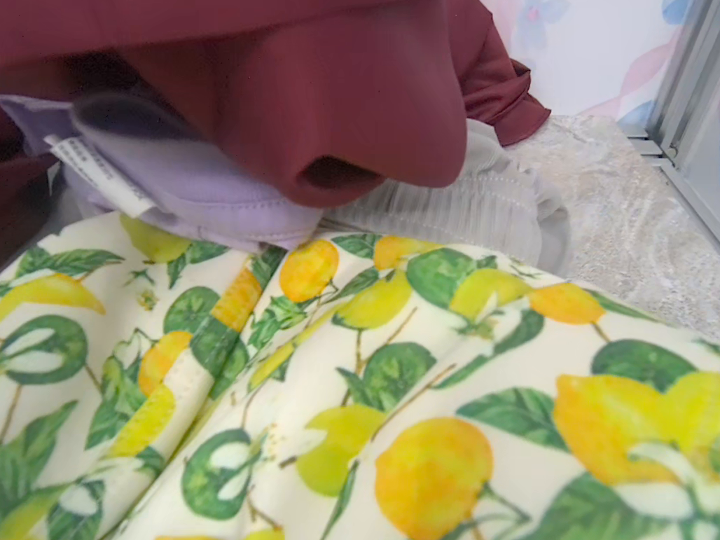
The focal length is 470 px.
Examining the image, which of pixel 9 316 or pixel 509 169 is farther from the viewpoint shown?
pixel 509 169

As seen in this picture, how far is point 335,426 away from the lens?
9.5cm

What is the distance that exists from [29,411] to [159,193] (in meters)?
0.061

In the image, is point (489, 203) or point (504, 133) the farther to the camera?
point (504, 133)

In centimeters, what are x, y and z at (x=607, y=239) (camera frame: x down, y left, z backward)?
(-1.9, -16.0, -28.6)

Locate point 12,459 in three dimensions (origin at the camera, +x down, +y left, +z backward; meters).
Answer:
(0.040, 0.075, -0.113)

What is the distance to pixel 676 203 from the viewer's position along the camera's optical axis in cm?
31.1

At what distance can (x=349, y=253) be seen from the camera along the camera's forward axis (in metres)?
0.143

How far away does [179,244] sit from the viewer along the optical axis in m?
0.171

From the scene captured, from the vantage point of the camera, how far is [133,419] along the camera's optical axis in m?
0.130

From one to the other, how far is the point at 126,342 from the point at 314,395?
0.070 m

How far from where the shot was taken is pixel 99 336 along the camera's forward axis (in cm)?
13.9

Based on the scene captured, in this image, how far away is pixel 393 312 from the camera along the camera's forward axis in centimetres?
11.1

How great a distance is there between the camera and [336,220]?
163 mm

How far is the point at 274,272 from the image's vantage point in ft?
0.525

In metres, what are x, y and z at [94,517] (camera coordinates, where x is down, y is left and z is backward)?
(0.054, 0.060, -0.114)

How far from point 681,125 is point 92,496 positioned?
489 mm

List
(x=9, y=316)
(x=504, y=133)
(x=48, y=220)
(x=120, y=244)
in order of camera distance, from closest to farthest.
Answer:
(x=9, y=316)
(x=120, y=244)
(x=48, y=220)
(x=504, y=133)

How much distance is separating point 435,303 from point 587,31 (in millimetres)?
386

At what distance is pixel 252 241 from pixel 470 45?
26.8 cm

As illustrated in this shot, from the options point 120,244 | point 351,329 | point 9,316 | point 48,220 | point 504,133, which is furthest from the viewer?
point 504,133

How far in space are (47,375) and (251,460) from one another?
2.37 inches

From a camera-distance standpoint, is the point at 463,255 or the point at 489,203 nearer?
the point at 463,255
